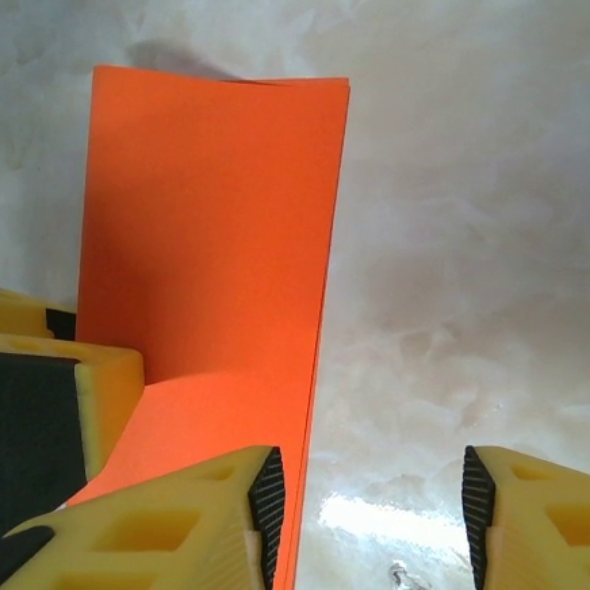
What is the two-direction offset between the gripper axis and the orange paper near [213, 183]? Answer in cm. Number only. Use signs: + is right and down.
-5.1, -2.3
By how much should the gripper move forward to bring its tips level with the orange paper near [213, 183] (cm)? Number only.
10.0
